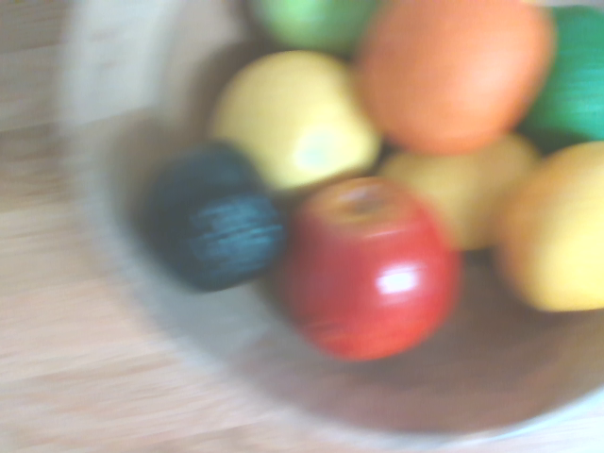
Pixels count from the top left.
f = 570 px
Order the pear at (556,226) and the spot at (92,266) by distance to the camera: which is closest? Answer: pear at (556,226)
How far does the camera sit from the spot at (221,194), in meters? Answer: 0.233
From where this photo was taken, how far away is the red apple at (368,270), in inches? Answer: 9.0
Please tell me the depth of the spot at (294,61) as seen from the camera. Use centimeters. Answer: 25.7
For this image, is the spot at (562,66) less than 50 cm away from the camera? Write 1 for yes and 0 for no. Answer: 1
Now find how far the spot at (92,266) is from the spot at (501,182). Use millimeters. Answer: 231
